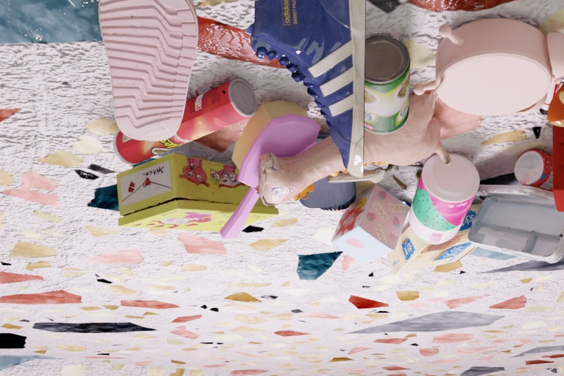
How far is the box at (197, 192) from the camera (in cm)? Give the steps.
Edge pixels: (118, 200), (278, 209)
Physical span parallel to the image plane ≈ 23.9 cm
Apparent span = √((278 − 118)² + (209 − 200)²) = 160 px
Focal length ≈ 670 px
Distance = focal length × physical span / apparent span = 670 × 23.9 / 160 = 100.1 cm
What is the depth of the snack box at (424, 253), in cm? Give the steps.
Edge pixels: (393, 273), (481, 202)
Physical span parallel to the image plane ≈ 21.3 cm
Apparent span = √((481 − 393)² + (273 − 202)²) = 113 px
Distance = focal length × physical span / apparent span = 670 × 21.3 / 113 = 126.3 cm
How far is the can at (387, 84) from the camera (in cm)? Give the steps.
Edge pixels: (387, 35), (387, 134)
Physical span parallel to the image plane ≈ 11.7 cm
Apparent span = 134 − 35 = 99 px
Distance = focal length × physical span / apparent span = 670 × 11.7 / 99 = 79.2 cm
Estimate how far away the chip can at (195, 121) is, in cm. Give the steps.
Edge pixels: (115, 149), (255, 93)
Physical span parallel to the image plane ≈ 19.5 cm
Apparent span = √((255 − 115)² + (149 − 93)²) = 151 px
Distance = focal length × physical span / apparent span = 670 × 19.5 / 151 = 86.5 cm
